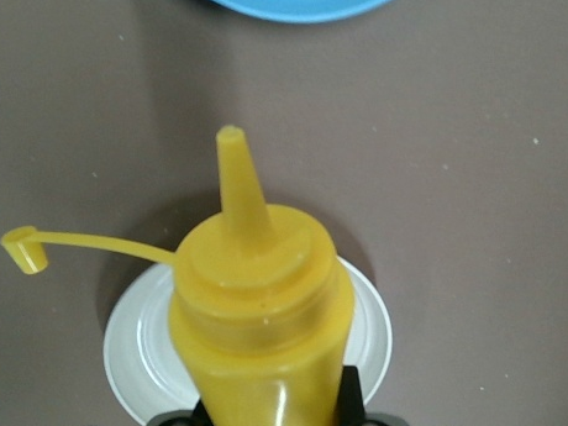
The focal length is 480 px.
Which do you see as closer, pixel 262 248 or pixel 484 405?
pixel 262 248

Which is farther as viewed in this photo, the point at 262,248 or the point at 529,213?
the point at 529,213

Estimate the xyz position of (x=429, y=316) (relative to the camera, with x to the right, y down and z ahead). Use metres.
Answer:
(0.114, 0.082, 0.367)

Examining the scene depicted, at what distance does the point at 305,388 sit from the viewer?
111 mm

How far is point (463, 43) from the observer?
0.285 m

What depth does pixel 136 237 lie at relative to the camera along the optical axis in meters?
0.322

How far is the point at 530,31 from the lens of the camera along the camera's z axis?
28.4 centimetres

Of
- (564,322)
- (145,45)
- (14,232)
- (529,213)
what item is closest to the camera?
(145,45)

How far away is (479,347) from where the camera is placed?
1.261 feet

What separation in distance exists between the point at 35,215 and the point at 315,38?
20.5cm

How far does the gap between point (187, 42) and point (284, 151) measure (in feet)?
0.278

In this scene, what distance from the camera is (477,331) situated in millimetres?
377

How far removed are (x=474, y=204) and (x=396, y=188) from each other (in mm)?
60

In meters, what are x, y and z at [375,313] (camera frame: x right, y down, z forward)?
(0.066, 0.072, 0.339)

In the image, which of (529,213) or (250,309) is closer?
(250,309)

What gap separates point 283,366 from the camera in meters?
0.105

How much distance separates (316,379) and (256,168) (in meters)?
0.210

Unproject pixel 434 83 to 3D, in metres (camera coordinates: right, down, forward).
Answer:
(0.094, -0.081, 0.293)

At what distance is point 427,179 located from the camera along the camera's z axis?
320mm

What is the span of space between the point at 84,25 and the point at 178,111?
0.066m

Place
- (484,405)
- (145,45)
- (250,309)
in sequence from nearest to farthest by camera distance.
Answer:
1. (250,309)
2. (145,45)
3. (484,405)

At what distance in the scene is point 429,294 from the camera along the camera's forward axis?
35.9 cm

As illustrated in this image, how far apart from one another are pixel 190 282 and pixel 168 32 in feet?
0.677
